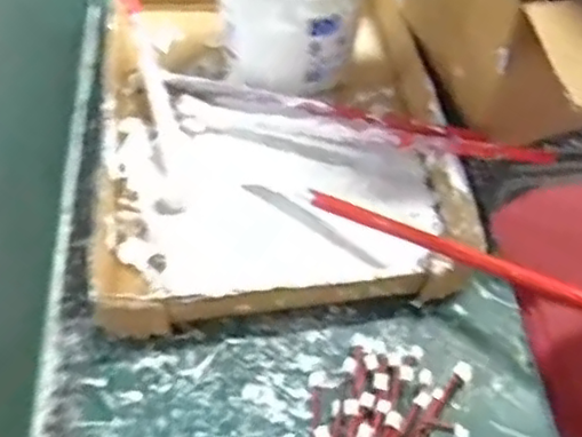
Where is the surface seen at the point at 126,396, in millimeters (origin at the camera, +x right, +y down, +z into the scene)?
(-89, 97, 431)

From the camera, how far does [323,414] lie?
0.424 meters

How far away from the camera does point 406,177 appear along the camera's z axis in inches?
20.28

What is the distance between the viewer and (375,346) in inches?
17.30

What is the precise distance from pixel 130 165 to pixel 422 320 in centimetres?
22.6

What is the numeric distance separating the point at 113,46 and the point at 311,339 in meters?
0.276

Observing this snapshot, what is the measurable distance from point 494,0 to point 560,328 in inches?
25.99

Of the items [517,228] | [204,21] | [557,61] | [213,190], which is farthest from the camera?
[517,228]

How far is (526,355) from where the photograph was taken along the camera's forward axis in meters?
0.446

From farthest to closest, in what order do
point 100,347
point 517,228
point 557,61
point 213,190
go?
point 517,228, point 213,190, point 100,347, point 557,61

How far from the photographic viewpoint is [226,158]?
0.517 m

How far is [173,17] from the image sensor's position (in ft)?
1.996

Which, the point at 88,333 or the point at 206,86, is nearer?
the point at 88,333

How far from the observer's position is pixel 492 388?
430 mm

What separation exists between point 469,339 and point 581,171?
0.677ft

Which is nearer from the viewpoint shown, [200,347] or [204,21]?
[200,347]

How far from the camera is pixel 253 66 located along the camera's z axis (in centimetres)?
54.9

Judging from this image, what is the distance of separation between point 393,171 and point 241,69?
5.66 inches

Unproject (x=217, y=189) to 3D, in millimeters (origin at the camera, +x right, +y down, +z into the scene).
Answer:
(-49, -21, 502)

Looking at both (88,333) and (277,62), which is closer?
(88,333)

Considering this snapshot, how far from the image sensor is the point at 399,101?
570mm

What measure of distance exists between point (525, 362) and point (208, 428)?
192 millimetres

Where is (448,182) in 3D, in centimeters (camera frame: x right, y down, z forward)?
(11.0, -2.5, 49.5)
